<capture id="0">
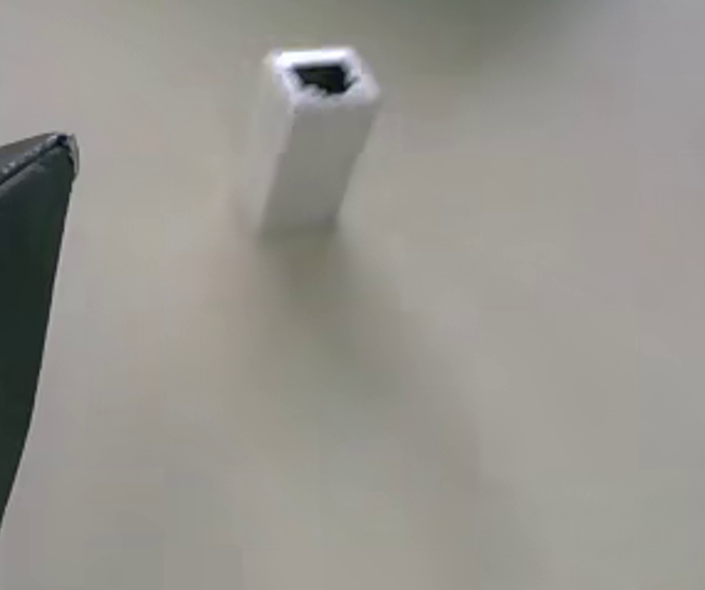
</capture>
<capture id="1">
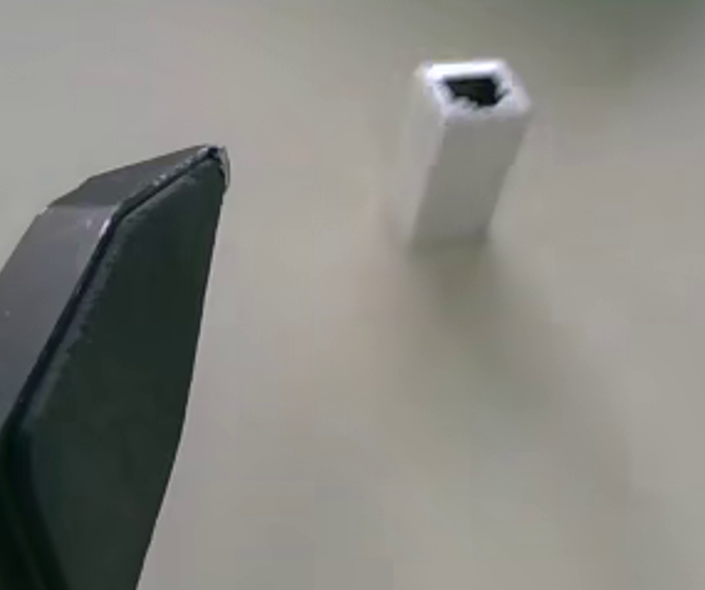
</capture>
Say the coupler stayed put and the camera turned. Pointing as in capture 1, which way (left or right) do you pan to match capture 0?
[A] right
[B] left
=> [A]
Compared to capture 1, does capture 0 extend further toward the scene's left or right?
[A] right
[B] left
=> [A]
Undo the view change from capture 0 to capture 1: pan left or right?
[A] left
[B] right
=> [B]
